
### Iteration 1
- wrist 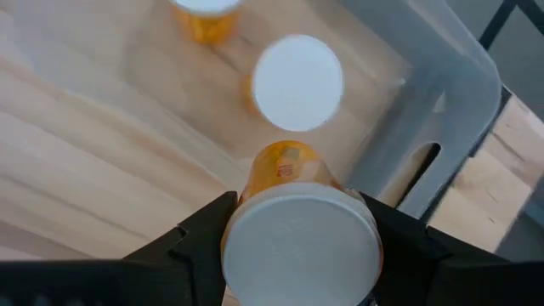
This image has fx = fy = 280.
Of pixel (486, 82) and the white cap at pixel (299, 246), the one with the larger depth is pixel (486, 82).

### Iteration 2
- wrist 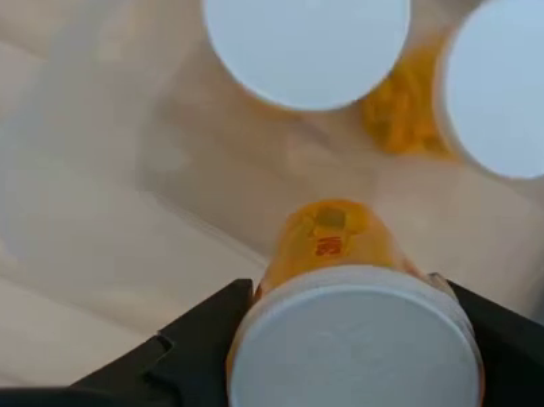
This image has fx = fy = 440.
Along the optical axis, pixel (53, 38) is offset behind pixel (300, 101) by 6 centimetres.
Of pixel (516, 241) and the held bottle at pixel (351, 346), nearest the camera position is the held bottle at pixel (351, 346).
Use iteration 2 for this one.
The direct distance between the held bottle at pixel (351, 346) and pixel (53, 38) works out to 15 centimetres.
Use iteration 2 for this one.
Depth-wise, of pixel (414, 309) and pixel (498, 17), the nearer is pixel (414, 309).
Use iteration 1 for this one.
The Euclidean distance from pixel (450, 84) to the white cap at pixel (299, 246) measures 22 centimetres.
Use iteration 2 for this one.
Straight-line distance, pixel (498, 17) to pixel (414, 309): 8 centimetres.
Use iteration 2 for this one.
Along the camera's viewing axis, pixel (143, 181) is 17 centimetres out.
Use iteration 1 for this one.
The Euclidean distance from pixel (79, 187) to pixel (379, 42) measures 24 centimetres.
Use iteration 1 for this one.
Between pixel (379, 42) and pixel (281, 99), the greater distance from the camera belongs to pixel (379, 42).
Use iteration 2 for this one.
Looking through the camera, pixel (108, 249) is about 17 centimetres away.
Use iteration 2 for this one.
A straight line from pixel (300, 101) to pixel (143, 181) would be 9 centimetres long.
